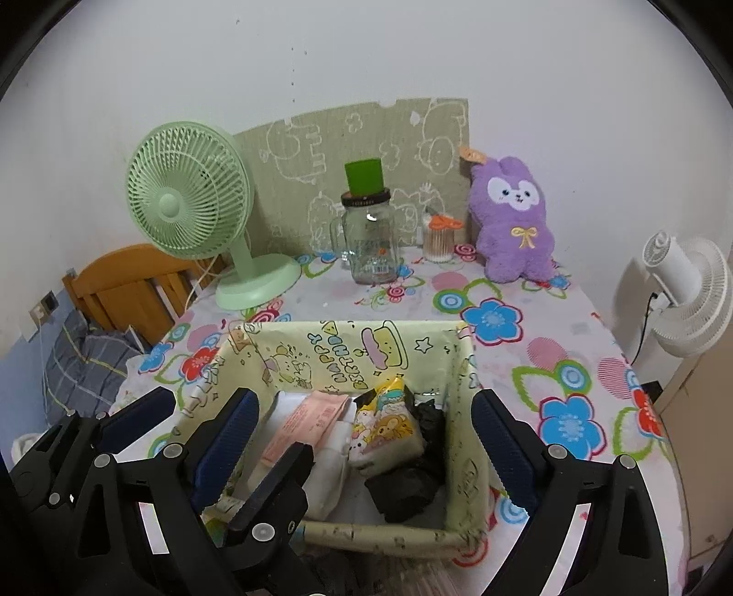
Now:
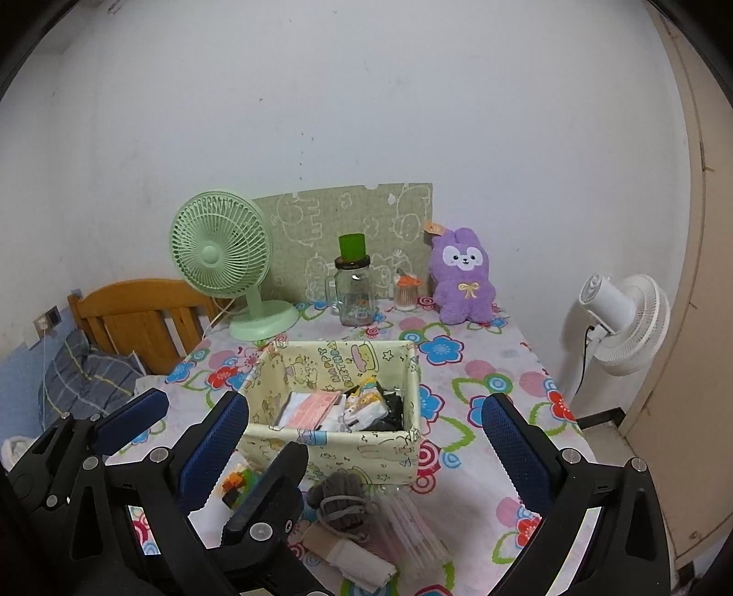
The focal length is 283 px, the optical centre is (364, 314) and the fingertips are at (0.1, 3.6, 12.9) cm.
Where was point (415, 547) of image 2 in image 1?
out of view
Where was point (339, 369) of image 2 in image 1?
[344, 364]
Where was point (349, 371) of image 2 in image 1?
[360, 368]
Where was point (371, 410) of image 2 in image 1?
[395, 451]
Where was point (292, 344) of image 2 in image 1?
[268, 327]
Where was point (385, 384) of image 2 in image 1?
[418, 386]
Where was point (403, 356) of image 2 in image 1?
[450, 346]
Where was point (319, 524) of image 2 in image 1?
out of view
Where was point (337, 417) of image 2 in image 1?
[342, 446]
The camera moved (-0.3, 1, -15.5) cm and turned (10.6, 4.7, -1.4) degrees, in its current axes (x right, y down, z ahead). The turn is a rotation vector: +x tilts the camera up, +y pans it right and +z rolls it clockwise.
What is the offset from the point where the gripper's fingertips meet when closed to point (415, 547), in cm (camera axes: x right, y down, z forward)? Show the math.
Same point in image 1: out of view, so can't triangulate
Estimated depth ≈ 18.8 cm
Right of the camera ≈ 4.6 cm
Down from the camera ≈ 21.1 cm
From the fingertips = (right, down, depth) - fingertips = (4.6, 21.1, 18.8) - (0.1, 3.6, 12.9) = (4.5, 17.5, 5.9) cm
Between the fingers? no
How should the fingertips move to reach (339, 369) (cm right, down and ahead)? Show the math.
Same point in image 1: (344, 364)
Lens distortion: small
Without the rotation = (344, 364) rotated by (-10.6, -4.7, 1.4) degrees = (317, 420)
Shift in y = 420 - 369 = 51 px
Pixels from centre = 420 - 314 = 106 px
Depth = (focal length * move down - pixels from centre * move ahead) / shift = (283 * 1 - 106 * (-15.5)) / 51 = (283 - (-1643)) / 51 = 1926 / 51 = 37.8 cm
Right of the camera = (x - centre x) * depth / focal length = (339 - 364) * 37.8 / 283 = -3.3 cm
Down from the camera = (y - centre y) * depth / focal length = (369 - 314) * 37.8 / 283 = 7.3 cm
From the fingertips = (right, down, depth) - fingertips = (-3.3, 7.3, 37.8) - (0.1, 3.6, 12.9) = (-3.4, 3.7, 24.9) cm
Between the fingers? no
